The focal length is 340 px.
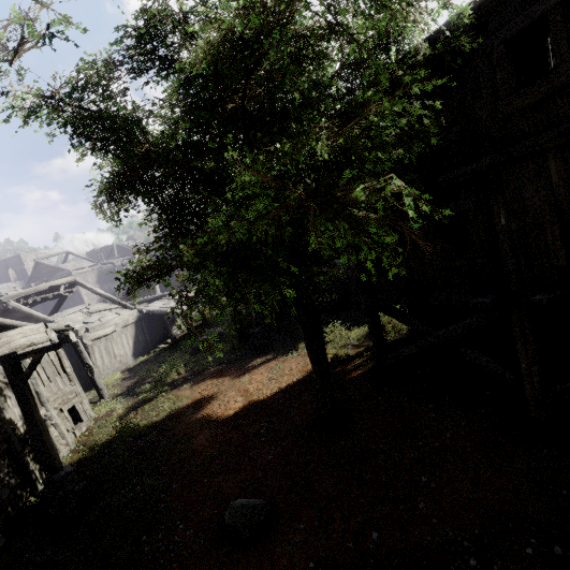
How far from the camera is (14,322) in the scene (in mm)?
14220

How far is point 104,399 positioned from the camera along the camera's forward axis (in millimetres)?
17438

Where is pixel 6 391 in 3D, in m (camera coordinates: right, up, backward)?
(-9.21, -3.53, -11.21)

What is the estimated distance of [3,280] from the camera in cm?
5921

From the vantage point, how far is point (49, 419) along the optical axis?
41.9 ft

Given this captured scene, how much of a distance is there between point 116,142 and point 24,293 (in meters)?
19.9

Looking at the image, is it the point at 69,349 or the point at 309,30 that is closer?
the point at 309,30

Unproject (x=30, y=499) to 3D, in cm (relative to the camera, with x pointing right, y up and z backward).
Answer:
(-769, -650, -1017)

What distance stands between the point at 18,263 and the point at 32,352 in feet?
207

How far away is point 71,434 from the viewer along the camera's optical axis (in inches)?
537

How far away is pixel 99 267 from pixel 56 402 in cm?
3990

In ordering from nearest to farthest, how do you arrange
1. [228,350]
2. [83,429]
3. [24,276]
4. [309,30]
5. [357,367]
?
[309,30]
[357,367]
[83,429]
[228,350]
[24,276]

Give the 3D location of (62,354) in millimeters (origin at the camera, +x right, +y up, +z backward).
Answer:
(-9790, -3093, -14985)

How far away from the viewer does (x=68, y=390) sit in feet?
47.6

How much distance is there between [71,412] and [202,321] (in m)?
14.2

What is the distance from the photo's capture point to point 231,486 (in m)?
8.84

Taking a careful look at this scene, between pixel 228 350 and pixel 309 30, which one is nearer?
pixel 309 30

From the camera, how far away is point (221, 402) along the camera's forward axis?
1369cm

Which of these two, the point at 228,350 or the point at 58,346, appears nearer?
the point at 58,346

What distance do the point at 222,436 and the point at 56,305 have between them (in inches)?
830

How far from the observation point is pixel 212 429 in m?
11.9

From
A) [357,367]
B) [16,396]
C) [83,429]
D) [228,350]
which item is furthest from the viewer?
[228,350]

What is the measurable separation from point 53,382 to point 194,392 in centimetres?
566
